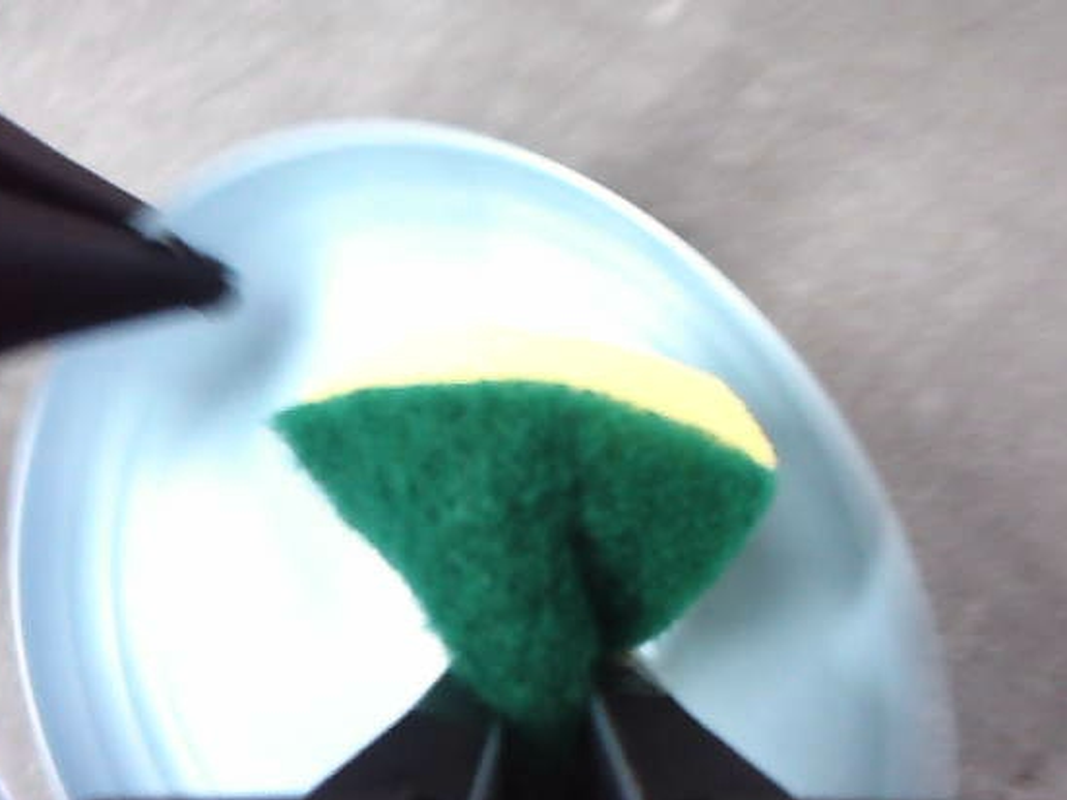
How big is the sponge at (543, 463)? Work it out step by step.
True span ≈ 4.8 cm
Edge pixels: (448, 334), (664, 627)
Span in pixels = √((664 - 448)² + (627 - 334)²) = 364 px
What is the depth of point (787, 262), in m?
0.339
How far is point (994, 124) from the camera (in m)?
0.337
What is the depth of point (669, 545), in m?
0.108
